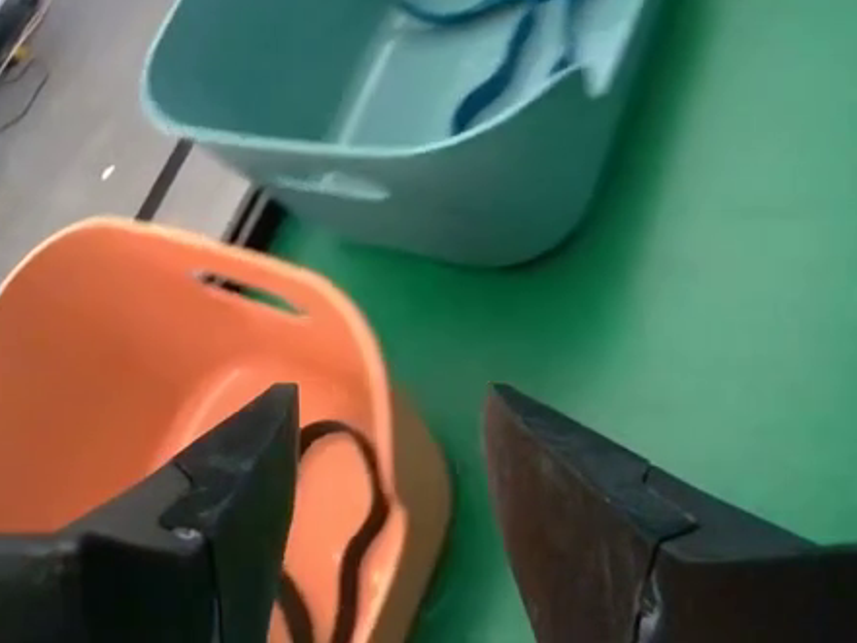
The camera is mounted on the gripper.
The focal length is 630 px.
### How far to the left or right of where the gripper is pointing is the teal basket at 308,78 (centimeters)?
Probably 2.8 cm to the left.

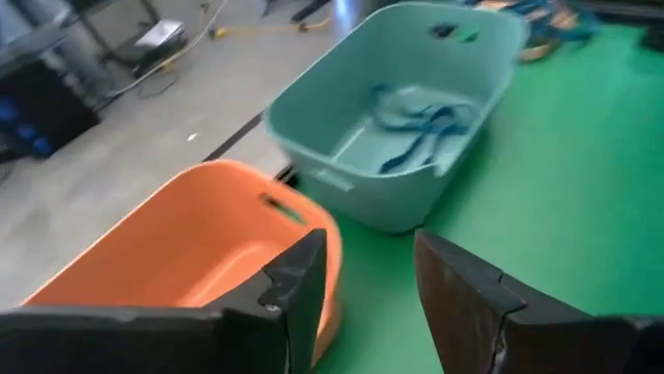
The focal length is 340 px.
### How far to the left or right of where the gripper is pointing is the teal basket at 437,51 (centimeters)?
Probably 12.5 cm to the right.

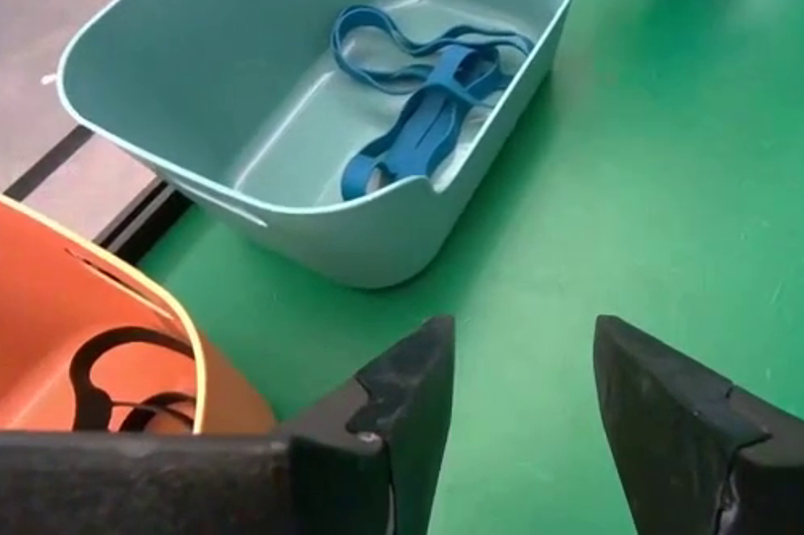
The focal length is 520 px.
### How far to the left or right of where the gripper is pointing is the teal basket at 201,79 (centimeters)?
Probably 16.5 cm to the left.

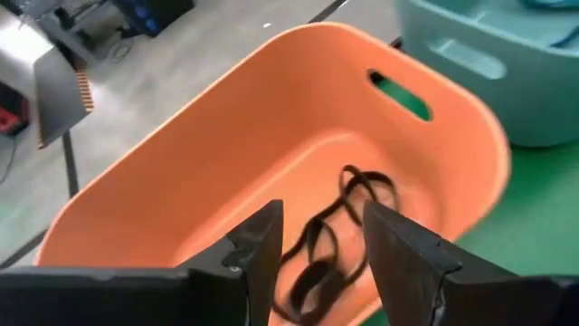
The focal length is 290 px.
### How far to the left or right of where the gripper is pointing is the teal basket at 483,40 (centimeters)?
Probably 10.4 cm to the right.

